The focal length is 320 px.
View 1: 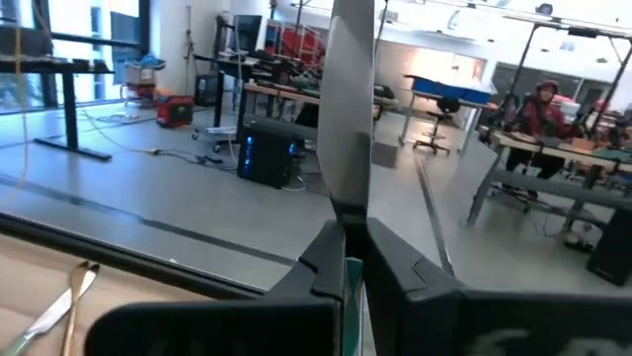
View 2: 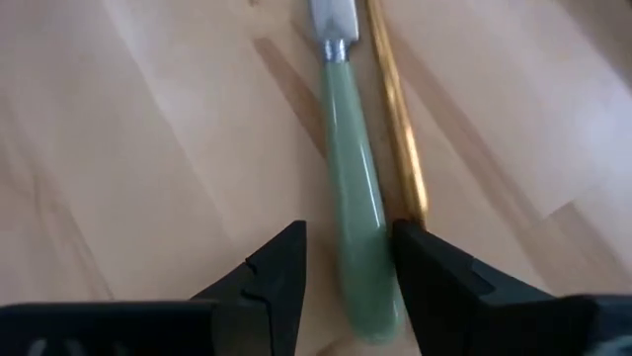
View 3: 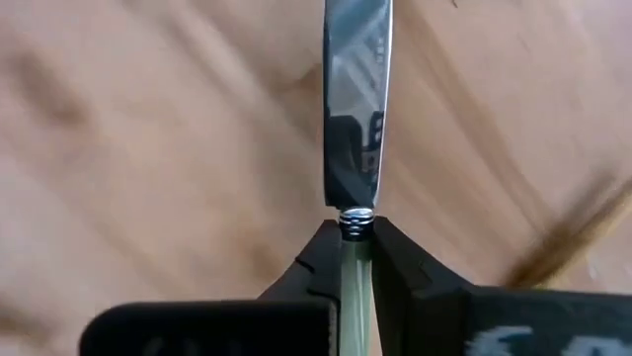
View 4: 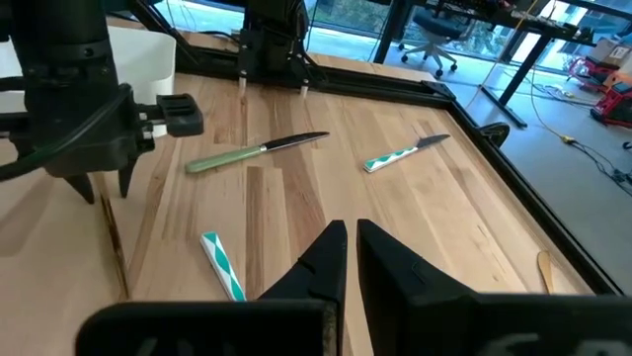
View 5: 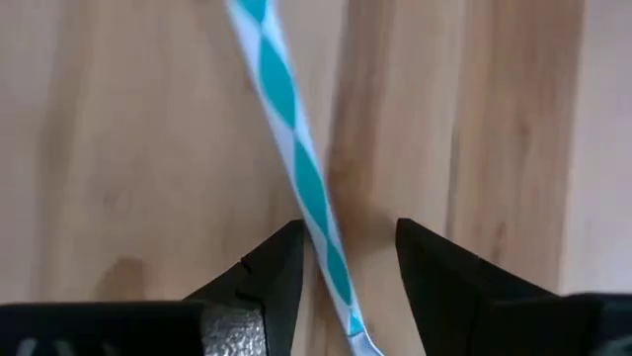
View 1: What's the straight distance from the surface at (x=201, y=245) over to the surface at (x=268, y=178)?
1.20 meters.
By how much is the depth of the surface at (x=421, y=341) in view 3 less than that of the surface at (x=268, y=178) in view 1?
3.03 meters.
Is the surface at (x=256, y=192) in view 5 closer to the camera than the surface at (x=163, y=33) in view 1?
Yes.
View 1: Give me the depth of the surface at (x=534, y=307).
0.04 meters.
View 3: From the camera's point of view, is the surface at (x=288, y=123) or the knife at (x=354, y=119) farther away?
The surface at (x=288, y=123).
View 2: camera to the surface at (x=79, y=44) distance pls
0.13 meters.
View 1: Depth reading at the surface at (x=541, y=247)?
2.89 meters.
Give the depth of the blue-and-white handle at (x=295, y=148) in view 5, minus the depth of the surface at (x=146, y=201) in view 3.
-0.02 meters.
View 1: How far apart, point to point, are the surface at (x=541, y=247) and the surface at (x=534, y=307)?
3.52 meters.
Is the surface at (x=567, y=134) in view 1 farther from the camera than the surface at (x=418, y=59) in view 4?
No.
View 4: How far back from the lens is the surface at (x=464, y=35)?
3.54 meters.
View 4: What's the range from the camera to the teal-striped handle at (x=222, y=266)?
0.28 meters.
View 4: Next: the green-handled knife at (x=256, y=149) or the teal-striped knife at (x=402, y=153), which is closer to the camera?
The green-handled knife.
